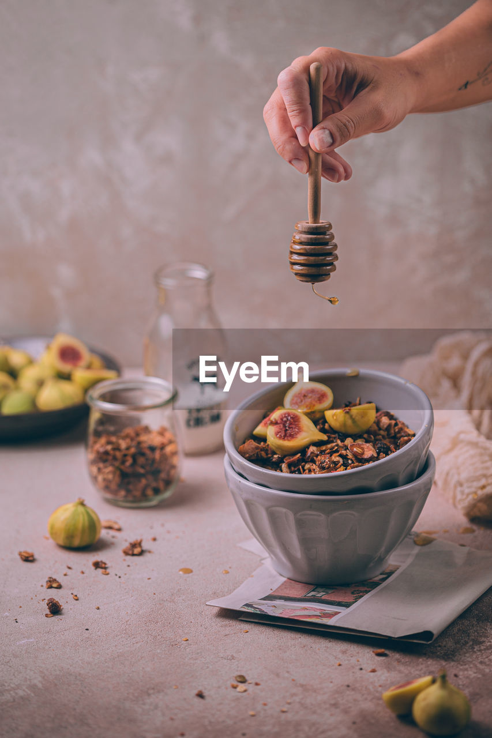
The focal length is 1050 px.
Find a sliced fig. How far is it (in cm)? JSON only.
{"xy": [291, 432], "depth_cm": 70.8}
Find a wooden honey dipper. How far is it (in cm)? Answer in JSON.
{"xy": [313, 232], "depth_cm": 64.9}
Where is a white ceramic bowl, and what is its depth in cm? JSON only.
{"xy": [329, 526], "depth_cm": 66.7}
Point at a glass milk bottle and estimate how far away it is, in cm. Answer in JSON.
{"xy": [187, 352], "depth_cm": 95.5}
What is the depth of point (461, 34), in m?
0.81
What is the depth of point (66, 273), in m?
1.20
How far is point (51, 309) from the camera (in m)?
1.22
